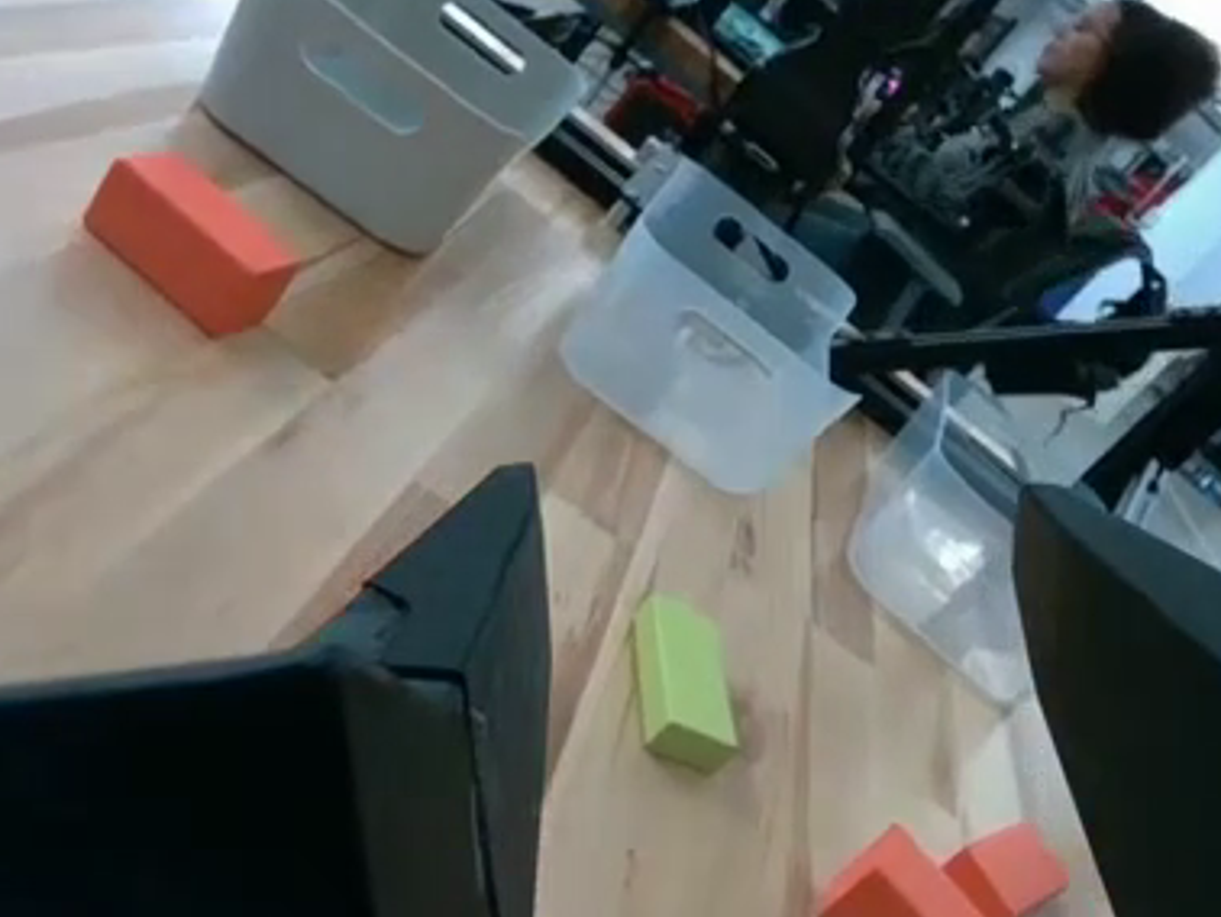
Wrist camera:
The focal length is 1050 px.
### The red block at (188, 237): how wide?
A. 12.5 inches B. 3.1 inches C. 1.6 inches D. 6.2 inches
C

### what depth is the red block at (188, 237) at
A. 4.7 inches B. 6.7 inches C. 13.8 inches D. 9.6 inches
C

